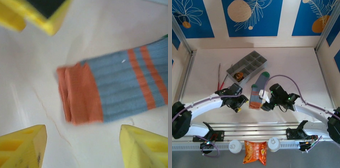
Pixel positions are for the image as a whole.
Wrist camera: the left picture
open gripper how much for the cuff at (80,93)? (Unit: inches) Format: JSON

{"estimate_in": 2.0}

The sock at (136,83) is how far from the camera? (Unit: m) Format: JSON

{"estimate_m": 0.188}

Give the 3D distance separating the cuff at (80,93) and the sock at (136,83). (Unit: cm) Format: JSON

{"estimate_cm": 7.6}

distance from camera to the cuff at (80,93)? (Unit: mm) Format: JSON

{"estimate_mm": 183}

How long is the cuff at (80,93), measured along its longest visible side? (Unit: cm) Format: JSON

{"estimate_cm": 7.9}

